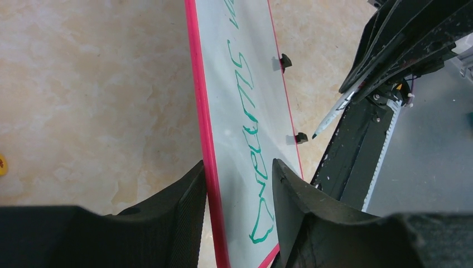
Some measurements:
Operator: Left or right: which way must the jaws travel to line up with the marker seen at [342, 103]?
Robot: Right
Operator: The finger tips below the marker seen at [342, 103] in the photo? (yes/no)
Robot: Yes
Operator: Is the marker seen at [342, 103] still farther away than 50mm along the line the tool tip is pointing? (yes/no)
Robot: Yes
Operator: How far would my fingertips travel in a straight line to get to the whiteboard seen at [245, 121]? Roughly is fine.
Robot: 6cm
